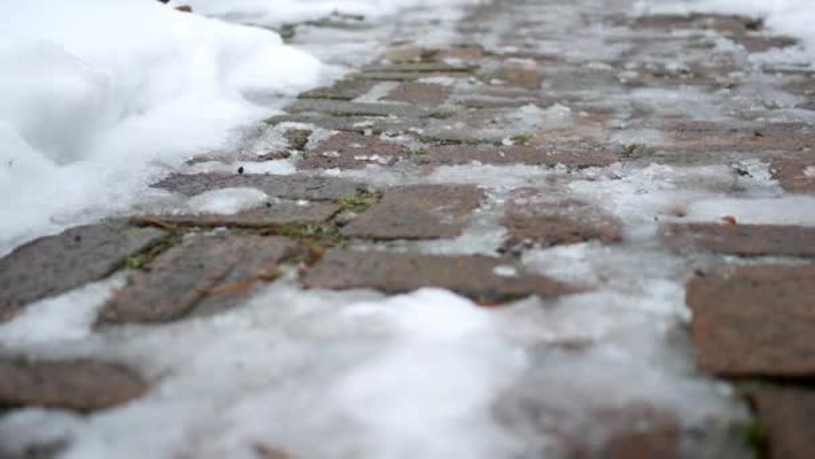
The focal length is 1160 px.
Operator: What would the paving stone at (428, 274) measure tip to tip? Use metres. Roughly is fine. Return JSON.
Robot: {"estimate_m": 0.19}
